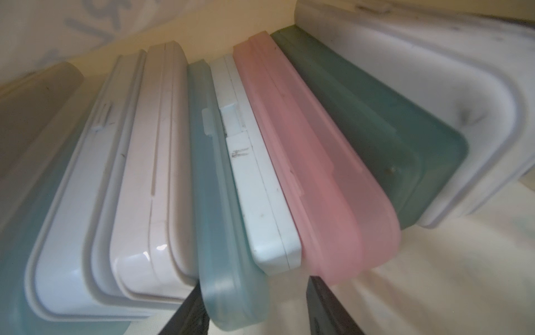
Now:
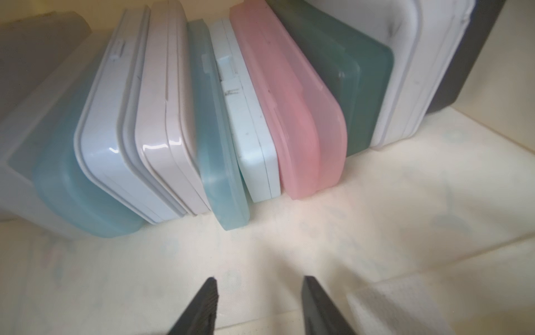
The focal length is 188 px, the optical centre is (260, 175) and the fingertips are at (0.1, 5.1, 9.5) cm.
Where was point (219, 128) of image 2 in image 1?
[224, 213]
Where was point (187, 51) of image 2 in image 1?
[184, 109]
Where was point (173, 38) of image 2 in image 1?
[167, 97]
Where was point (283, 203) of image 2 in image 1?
[300, 272]
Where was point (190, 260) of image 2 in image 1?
out of view
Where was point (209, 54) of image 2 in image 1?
[211, 105]
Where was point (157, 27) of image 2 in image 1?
[151, 80]
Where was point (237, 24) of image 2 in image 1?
[243, 66]
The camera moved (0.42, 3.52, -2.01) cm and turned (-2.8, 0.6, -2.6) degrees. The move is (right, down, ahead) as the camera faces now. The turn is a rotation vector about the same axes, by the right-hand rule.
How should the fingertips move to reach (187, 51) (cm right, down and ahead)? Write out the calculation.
In image 1: (184, 109)
Lens distortion: small, but non-square pixels can throw off triangulation
Estimated depth: about 17.2 cm
Right of the camera: about -6.7 cm
Down from the camera: about -10.6 cm
From the fingertips = (right, down, depth) - fingertips = (-6.7, -10.6, 17.2) - (0.1, 5.1, 9.5) = (-6.8, -15.7, 7.7) cm
Between the fingers? no
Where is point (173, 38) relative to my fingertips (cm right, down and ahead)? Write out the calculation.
In image 1: (167, 97)
Lens distortion: small, but non-square pixels can throw off triangulation
Estimated depth: about 17.0 cm
Right of the camera: about -7.8 cm
Down from the camera: about -11.6 cm
From the fingertips = (right, down, depth) - fingertips = (-7.8, -11.6, 17.0) - (0.1, 5.1, 9.5) = (-7.9, -16.7, 7.5) cm
Between the fingers? no
